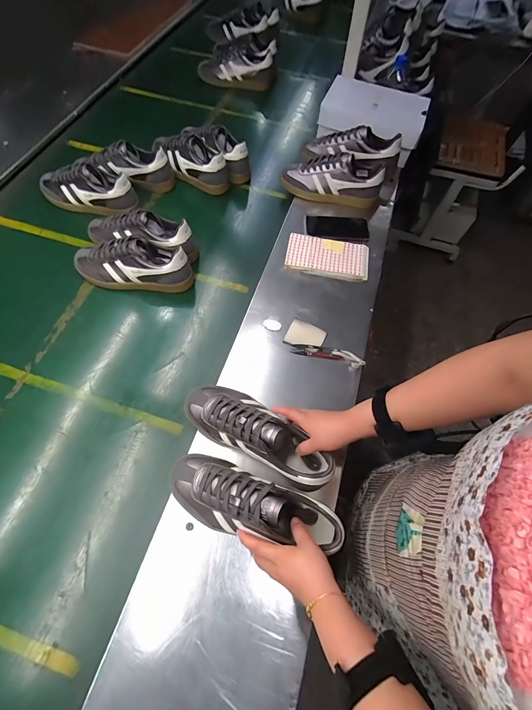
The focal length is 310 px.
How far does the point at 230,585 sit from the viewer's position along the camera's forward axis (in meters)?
0.46

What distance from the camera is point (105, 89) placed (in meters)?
1.12

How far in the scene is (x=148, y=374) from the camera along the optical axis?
668 mm

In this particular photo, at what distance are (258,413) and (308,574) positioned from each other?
0.714 feet

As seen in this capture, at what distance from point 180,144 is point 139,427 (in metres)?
0.74

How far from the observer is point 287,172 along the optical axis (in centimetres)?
83.0

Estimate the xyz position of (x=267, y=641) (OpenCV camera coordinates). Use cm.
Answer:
(0.3, 40.2, 43.6)

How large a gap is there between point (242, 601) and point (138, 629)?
0.483ft

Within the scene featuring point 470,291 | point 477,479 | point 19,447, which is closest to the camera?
point 477,479

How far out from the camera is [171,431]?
1.937 feet

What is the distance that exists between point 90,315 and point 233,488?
503mm

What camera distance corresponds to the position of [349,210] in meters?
0.85

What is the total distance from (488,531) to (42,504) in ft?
2.06

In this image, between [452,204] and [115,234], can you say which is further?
[452,204]

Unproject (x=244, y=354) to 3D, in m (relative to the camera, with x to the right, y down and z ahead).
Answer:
(-0.046, -0.001, 0.660)

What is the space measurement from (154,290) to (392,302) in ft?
4.25

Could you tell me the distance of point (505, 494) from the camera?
0.20 metres

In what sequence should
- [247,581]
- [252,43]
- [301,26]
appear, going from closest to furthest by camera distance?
[247,581]
[252,43]
[301,26]

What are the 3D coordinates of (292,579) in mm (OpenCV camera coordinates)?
(34, 281, 389)

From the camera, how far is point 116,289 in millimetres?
720

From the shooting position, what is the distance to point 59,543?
509 mm

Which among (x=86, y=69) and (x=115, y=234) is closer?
(x=115, y=234)

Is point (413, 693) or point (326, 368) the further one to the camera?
point (326, 368)
